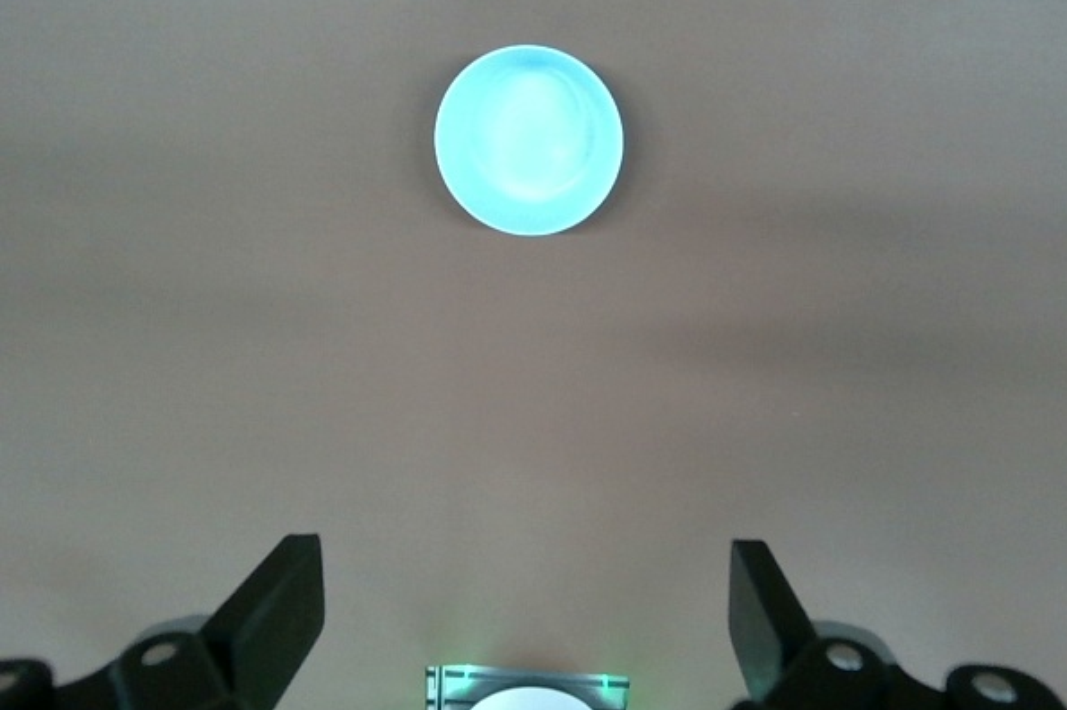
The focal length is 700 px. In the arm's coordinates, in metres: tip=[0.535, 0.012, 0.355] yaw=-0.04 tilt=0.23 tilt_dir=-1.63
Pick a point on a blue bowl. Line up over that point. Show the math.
Blue bowl: at (531, 138)
Spot straight below the gripper: (558, 229)
Offset right in the picture ≈ -0.018 m
Offset up in the picture ≈ 0.057 m
Picture right, in the arm's axes = (cos(yaw), sin(yaw)) = (cos(-0.04), sin(-0.04)) = (0.999, -0.040)
Picture up, in the arm's axes = (-sin(yaw), cos(yaw)) = (0.040, 0.999)
Move = offset right * picture right + offset up * picture up = -0.018 * (0.999, -0.040) + 0.057 * (0.040, 0.999) = (-0.016, 0.058) m
New position = tip + move = (0.535, 0.012) + (-0.016, 0.058) = (0.519, 0.070) m
Distance to move = sqrt((-0.016)^2 + 0.058^2) = 0.060 m
Lined up before moving (within 0.02 m)? 0.060 >= 0.02, so no
